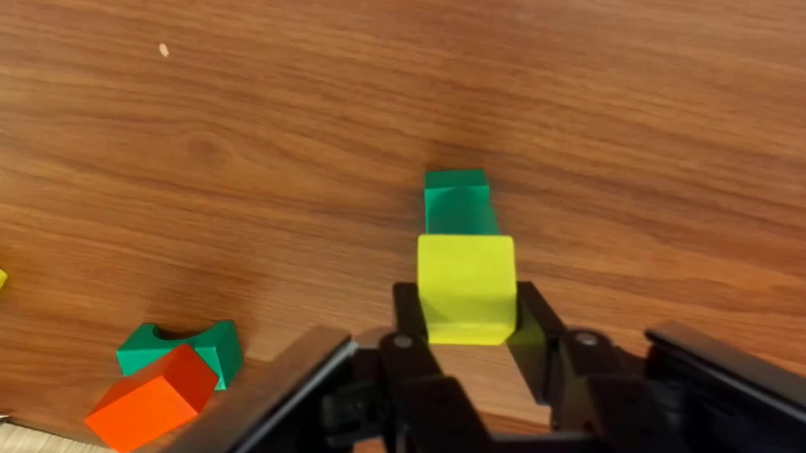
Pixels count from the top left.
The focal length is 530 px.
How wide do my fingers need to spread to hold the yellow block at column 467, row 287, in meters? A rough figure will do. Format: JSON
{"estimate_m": 0.03}
